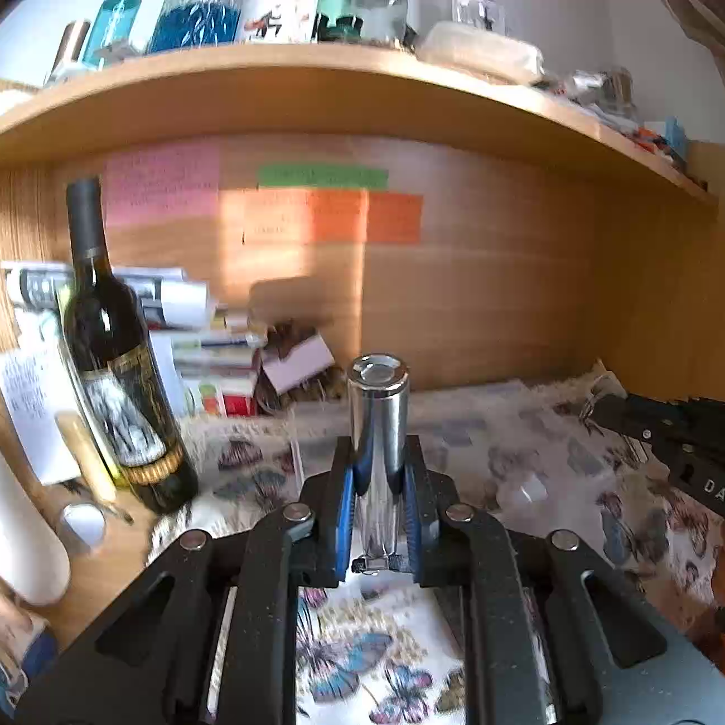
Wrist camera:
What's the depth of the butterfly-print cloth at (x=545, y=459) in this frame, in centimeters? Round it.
35 cm
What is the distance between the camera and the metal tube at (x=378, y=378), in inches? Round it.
4 in
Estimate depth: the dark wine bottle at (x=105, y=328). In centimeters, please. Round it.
17 cm
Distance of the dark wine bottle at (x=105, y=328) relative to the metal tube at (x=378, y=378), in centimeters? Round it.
20 cm
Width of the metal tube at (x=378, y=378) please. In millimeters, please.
15 mm
